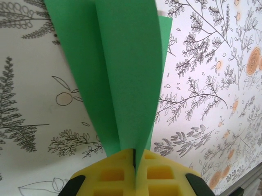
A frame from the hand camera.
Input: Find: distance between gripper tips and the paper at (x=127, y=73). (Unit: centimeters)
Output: 5.0 cm
